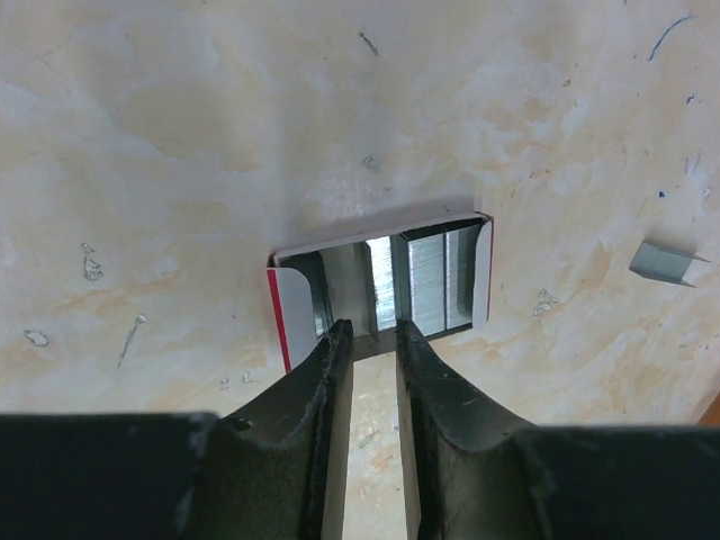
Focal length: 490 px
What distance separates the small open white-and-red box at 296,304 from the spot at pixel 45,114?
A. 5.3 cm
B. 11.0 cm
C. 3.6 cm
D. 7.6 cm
D

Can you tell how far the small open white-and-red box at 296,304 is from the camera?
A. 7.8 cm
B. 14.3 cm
B

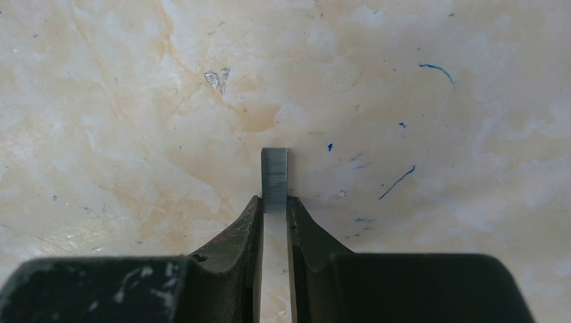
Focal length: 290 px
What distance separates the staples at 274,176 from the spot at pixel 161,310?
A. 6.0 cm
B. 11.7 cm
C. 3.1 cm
B

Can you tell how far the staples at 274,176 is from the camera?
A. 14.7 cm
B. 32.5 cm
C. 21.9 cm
A

